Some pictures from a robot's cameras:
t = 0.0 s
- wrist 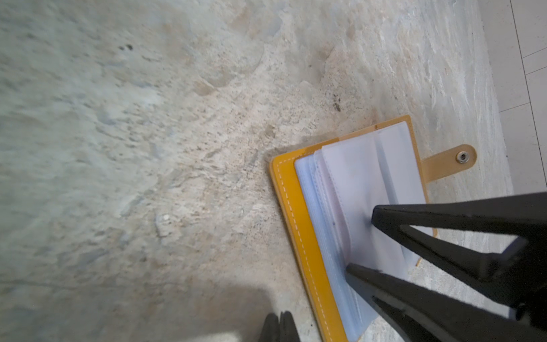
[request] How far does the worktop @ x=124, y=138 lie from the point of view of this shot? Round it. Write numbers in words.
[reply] eight centimetres
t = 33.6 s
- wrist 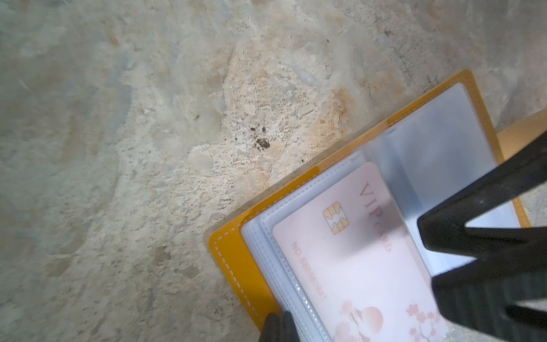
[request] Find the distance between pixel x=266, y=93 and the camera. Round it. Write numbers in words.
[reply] eleven centimetres
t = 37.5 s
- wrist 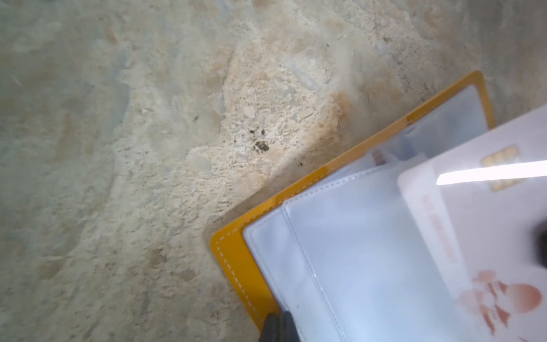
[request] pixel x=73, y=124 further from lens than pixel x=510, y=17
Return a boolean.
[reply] false
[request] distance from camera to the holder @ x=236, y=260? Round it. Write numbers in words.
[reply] nine centimetres
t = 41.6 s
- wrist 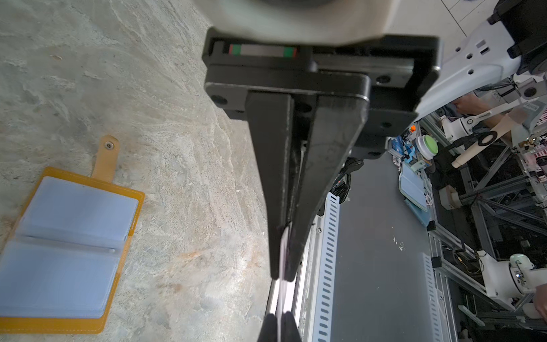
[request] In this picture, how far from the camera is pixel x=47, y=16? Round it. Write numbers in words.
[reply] thirty-six centimetres
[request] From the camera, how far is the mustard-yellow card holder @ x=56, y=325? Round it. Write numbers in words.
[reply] twenty-one centimetres
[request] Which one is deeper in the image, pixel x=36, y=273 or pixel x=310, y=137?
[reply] pixel x=36, y=273
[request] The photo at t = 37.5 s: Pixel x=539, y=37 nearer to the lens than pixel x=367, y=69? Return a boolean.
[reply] false
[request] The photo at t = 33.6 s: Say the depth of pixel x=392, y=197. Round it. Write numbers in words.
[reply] eleven centimetres
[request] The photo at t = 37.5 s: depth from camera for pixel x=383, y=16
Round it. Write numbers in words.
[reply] thirteen centimetres
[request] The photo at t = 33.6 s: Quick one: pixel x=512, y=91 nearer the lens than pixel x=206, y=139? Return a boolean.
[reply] false
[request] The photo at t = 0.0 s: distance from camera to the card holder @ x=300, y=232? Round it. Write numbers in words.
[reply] eleven centimetres
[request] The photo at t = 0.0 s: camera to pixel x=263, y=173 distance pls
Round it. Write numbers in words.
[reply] eleven centimetres
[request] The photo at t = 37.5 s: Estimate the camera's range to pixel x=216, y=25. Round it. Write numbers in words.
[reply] eleven centimetres
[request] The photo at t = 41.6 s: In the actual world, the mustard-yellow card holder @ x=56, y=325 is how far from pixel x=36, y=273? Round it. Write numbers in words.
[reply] five centimetres
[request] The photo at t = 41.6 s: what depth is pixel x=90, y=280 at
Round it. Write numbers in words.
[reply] twenty-four centimetres
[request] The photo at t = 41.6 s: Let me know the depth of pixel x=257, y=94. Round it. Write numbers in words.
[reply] ten centimetres
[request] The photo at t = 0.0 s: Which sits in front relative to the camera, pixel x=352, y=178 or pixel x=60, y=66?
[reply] pixel x=60, y=66
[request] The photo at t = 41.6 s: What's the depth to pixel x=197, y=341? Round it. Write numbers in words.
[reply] twenty-seven centimetres
